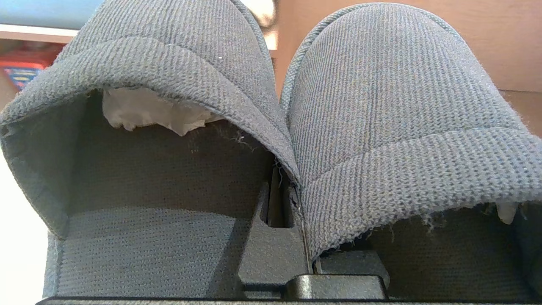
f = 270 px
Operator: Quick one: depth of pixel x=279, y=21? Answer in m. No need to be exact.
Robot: 0.51
